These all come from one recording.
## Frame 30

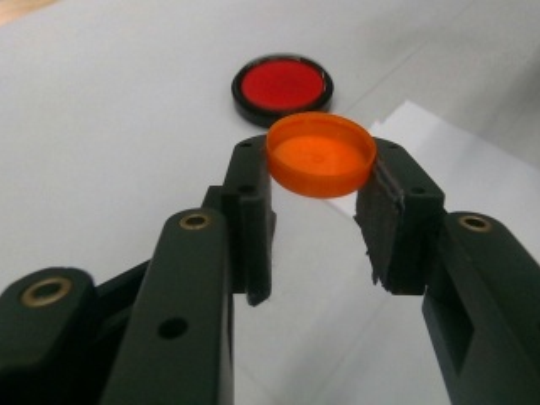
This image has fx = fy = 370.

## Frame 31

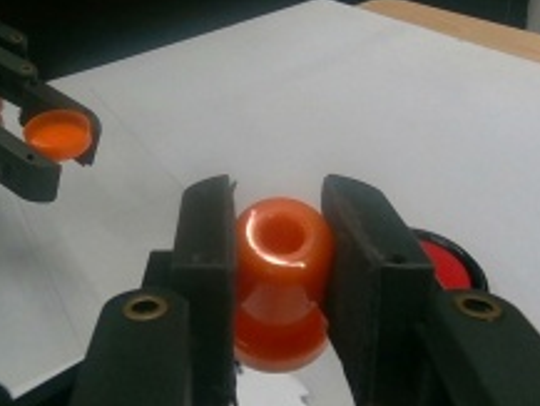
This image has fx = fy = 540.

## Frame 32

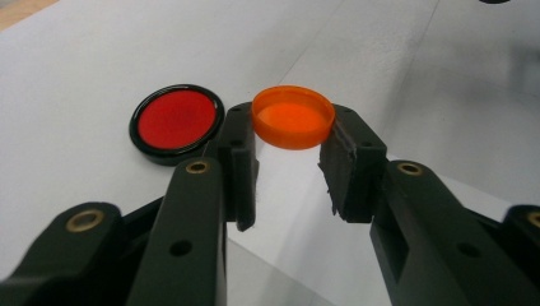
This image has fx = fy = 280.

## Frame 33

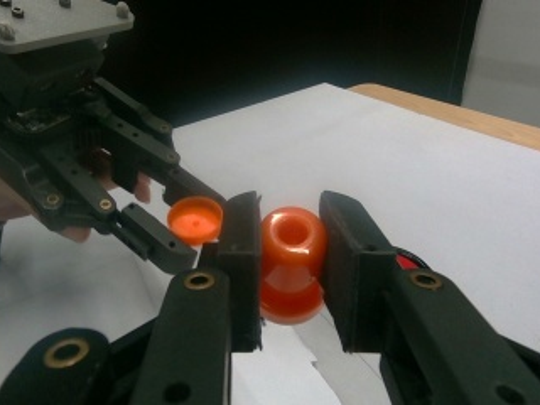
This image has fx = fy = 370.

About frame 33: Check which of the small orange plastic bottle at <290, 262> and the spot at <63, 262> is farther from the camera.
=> the spot at <63, 262>
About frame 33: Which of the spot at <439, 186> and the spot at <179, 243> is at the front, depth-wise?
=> the spot at <179, 243>
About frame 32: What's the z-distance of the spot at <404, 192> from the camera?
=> 6.5 centimeters
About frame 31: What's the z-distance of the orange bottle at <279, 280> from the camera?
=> 8.9 centimeters
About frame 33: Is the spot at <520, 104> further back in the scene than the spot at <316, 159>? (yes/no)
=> yes
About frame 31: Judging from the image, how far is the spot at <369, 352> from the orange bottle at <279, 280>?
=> 1.9 centimeters
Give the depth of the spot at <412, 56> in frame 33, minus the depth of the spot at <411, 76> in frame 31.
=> 74.1 centimeters
